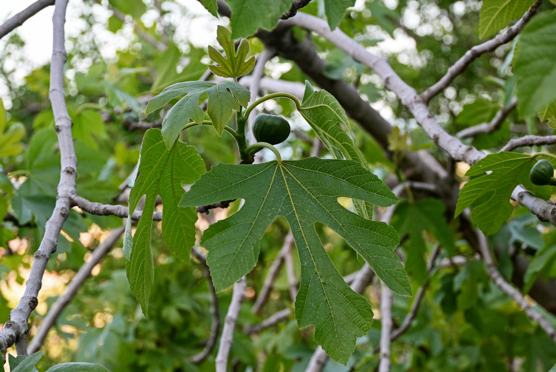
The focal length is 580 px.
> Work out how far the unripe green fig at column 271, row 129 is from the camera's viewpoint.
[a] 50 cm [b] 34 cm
[a]
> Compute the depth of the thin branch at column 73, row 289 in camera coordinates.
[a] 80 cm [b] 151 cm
[a]
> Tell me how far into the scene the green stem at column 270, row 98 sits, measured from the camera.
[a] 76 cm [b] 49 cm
[b]
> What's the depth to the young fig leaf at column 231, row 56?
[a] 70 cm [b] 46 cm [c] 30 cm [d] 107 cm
[b]
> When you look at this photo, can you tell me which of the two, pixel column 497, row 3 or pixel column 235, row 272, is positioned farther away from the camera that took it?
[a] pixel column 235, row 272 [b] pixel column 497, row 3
[b]
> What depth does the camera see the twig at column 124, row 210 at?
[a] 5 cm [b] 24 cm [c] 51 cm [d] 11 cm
[c]
